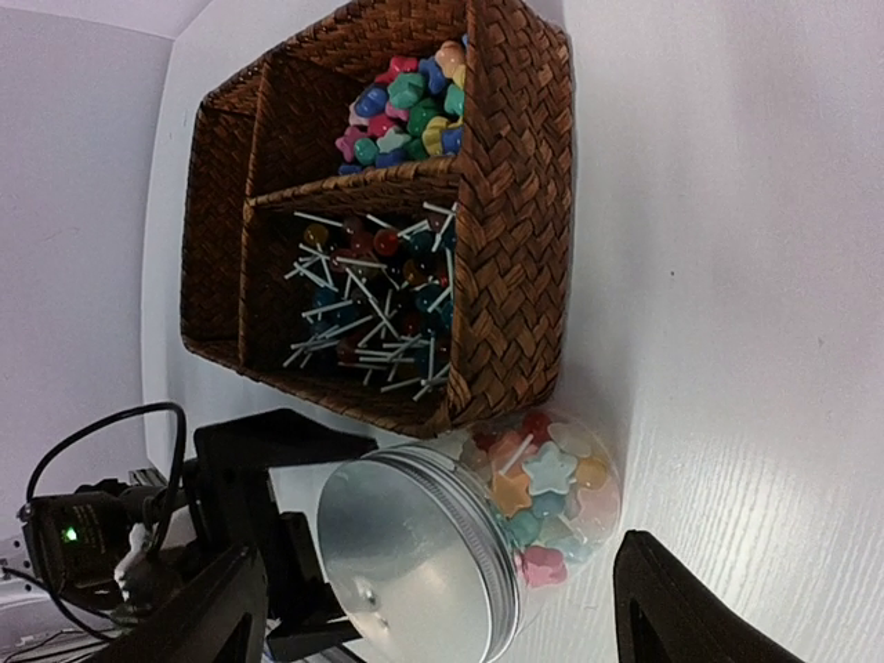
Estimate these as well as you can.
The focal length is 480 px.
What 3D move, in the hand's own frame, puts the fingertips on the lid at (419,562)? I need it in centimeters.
0.3 cm to the left, then 3.2 cm down, then 2.6 cm forward
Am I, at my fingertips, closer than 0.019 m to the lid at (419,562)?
no
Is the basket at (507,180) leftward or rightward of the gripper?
right
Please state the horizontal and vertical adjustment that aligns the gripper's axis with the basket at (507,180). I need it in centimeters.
2.8 cm to the right, then 6.6 cm up
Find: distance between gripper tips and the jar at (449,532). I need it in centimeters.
3.0 cm
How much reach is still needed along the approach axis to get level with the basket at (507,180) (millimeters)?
102 mm
